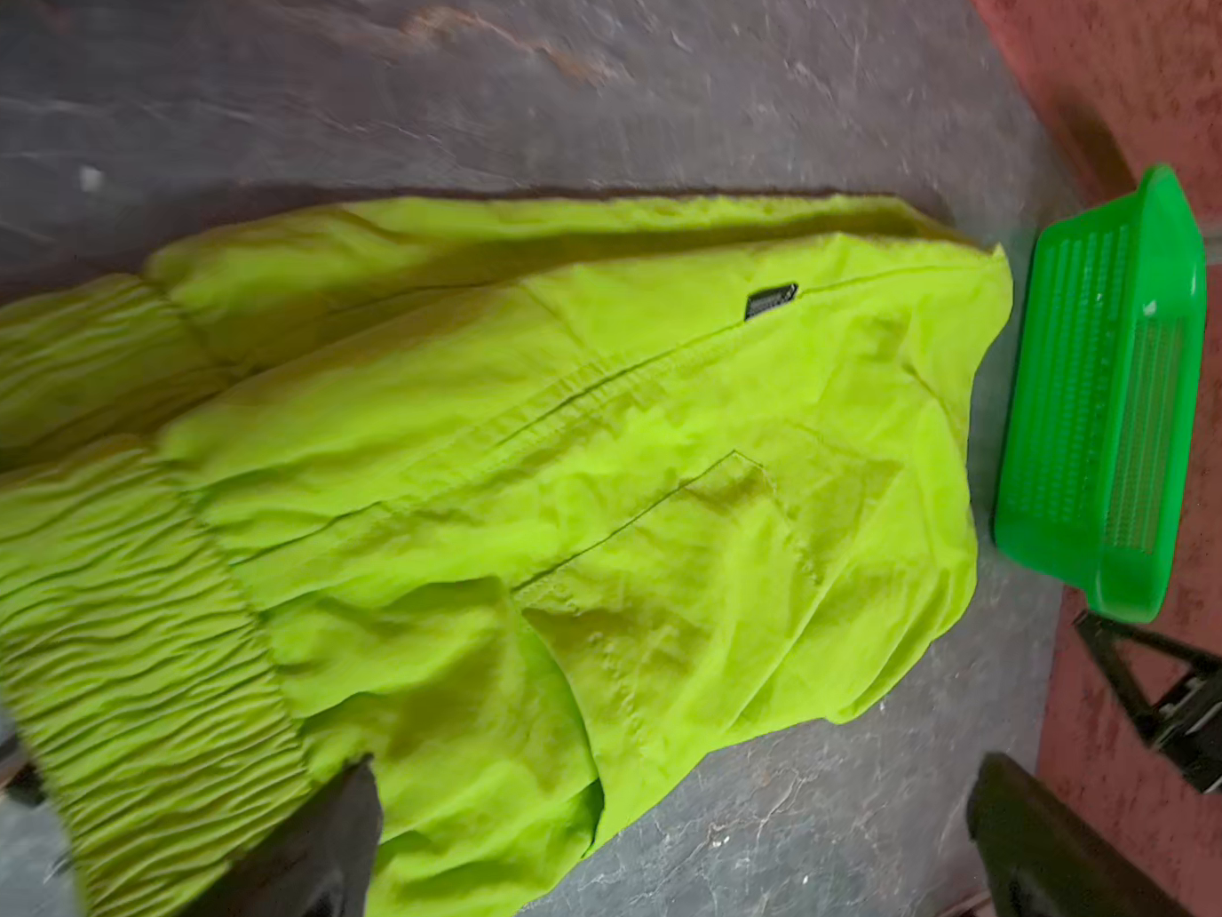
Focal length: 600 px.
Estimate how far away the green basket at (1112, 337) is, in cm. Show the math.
Real span ≈ 31.6 cm
Opposite edges: (1076, 586), (1135, 192)
Apparent span = √((1135 - 1076)² + (586 - 192)²) = 398 px
Depth = focal length × real span / apparent span = 600 × 31.6 / 398 = 47.6 cm
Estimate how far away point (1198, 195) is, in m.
0.679
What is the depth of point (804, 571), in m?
0.339
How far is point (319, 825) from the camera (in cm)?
8.0
